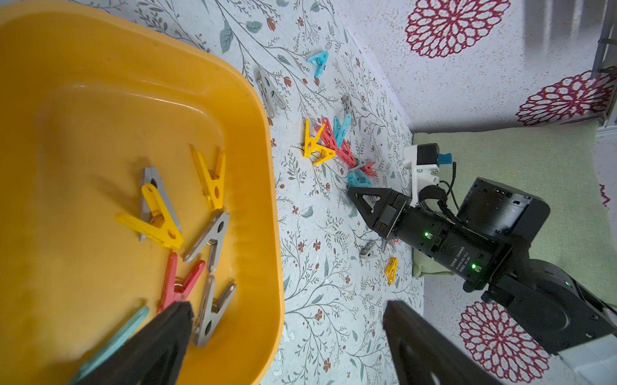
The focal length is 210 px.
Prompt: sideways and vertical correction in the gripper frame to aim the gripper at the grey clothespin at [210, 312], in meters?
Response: Left 0.077 meters and down 0.099 meters

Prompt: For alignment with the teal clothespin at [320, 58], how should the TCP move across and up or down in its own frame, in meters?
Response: Right 0.048 meters and up 0.113 meters

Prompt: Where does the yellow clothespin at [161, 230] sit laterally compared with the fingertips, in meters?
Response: Left 0.103 meters

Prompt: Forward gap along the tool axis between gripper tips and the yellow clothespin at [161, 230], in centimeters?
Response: Roughly 7.6 centimeters

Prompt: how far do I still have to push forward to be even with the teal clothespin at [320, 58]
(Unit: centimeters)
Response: Roughly 36.5 centimeters

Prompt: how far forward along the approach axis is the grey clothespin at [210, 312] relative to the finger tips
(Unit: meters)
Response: Roughly 0.071 meters

